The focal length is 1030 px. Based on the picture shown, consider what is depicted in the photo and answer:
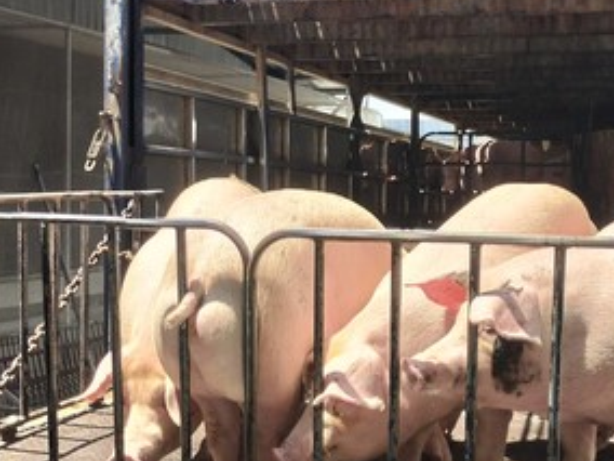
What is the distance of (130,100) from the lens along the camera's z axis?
6.11 metres

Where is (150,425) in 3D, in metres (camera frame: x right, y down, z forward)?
(-0.62, 0.78, 4.10)

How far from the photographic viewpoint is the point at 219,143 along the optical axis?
9.46m

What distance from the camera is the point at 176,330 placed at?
3.73 meters

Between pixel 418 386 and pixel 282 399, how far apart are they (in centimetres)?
59

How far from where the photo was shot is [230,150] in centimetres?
783

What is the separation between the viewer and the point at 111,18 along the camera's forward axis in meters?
5.99

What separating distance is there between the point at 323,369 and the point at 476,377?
1.80 ft

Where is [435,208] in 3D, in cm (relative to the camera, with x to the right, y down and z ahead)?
(138, -23, 1102)

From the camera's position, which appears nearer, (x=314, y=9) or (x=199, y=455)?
(x=199, y=455)

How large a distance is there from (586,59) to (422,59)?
1196 millimetres

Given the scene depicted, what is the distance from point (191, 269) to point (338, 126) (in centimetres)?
524

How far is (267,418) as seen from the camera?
3898mm

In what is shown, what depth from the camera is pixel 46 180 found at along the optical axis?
47.4 feet

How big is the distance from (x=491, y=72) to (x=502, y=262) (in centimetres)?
435

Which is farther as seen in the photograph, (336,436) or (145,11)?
(145,11)

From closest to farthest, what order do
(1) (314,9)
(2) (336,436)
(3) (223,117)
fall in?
(2) (336,436), (1) (314,9), (3) (223,117)

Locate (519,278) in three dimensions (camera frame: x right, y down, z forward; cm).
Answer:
(76, 17, 363)

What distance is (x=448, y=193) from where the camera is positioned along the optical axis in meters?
11.3

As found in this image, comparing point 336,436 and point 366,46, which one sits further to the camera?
point 366,46

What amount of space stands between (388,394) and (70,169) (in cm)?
1148

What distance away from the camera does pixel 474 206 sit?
498 centimetres

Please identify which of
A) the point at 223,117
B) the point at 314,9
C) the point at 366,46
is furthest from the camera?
the point at 223,117
